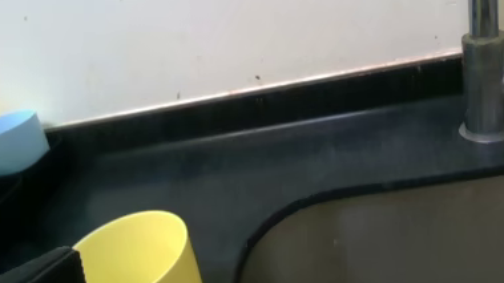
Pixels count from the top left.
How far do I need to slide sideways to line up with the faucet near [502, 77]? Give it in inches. The sideways correction needed to align the end effector with the faucet near [502, 77] is 5.8 in to the right.
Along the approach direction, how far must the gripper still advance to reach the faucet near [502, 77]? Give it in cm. The along-axis distance from the fingertips to the faucet near [502, 77] works out to 25.4 cm.
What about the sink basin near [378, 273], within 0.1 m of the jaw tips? Nope
